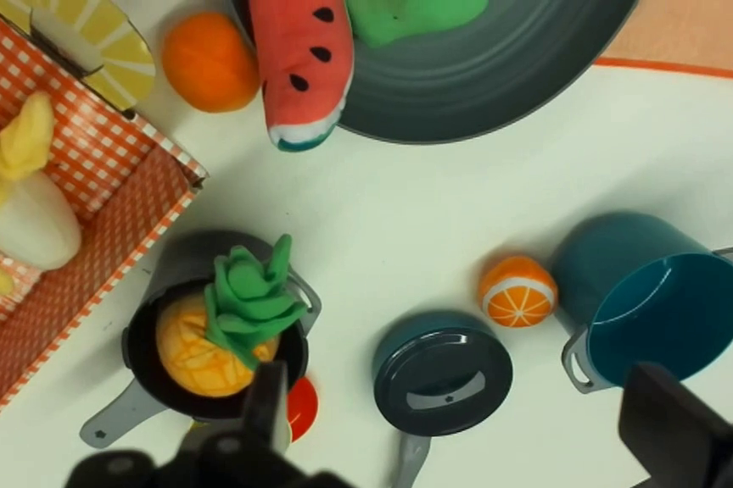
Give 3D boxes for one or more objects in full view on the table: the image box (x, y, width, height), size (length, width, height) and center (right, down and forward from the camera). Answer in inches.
1. orange fruit toy: [478, 256, 80, 72]; [2.1, 1.9, 1.6]; [4.4, 1.3, 19.0] in

